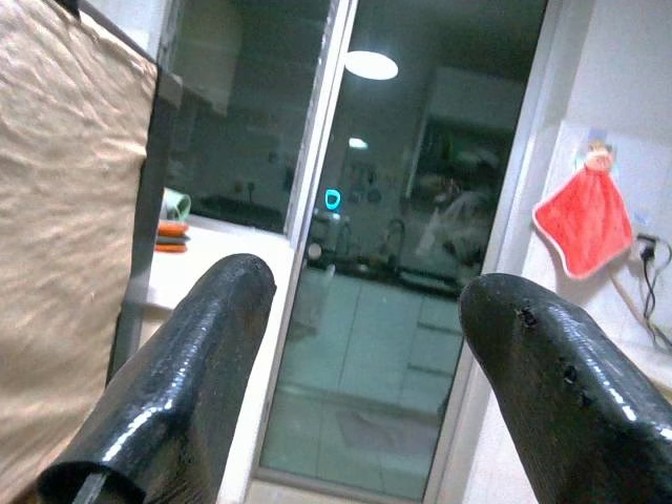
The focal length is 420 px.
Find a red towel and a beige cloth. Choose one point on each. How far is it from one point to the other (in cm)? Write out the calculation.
Red towel: at (584, 221), depth: about 99.3 cm
Beige cloth: at (76, 89), depth: about 34.7 cm
Difference across the image: about 80.6 cm
Depth difference = 99.3 - 34.7 = 64.6 cm
Straight-line distance = sqrt(difference across the image^2 + depth difference^2) = sqrt(80.6^2 + 64.6^2) = 103.3 cm
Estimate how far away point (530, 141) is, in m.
1.13
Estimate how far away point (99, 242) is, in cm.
42.3
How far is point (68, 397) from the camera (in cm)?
42.9
